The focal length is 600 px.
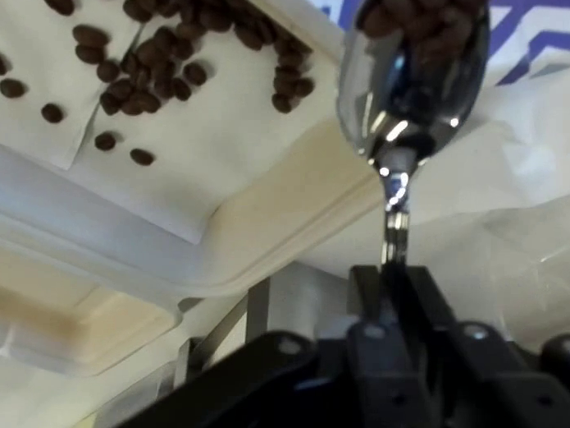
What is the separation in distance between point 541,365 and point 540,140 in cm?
16.6

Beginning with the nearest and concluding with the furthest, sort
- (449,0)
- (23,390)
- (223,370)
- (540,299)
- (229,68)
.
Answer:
1. (223,370)
2. (449,0)
3. (229,68)
4. (540,299)
5. (23,390)

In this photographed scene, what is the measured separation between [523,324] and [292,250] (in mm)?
206

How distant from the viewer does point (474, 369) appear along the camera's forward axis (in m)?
0.111

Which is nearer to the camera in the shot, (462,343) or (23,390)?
(462,343)

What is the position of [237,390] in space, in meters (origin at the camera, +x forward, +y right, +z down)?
(0.104, -0.008, 0.031)

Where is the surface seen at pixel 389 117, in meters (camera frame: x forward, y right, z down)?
(0.152, 0.026, -0.024)

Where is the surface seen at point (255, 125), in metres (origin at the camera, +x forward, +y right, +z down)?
(0.262, -0.013, -0.038)

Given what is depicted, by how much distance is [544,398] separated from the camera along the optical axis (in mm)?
96

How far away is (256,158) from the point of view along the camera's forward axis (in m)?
0.277

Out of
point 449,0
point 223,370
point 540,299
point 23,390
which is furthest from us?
point 23,390

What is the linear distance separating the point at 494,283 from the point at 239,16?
0.223 metres

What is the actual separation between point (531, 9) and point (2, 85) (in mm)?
198

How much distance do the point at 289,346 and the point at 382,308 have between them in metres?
0.032

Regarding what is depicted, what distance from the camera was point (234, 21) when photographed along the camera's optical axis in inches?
8.61

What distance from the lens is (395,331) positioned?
0.419 ft

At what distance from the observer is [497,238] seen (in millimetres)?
319

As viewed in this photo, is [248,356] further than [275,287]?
No

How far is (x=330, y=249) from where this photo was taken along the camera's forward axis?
0.331m

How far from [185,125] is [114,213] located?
6.5 centimetres

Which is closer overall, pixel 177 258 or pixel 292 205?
pixel 292 205

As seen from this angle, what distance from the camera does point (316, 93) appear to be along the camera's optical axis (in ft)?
0.807

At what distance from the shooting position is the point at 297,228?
0.838ft
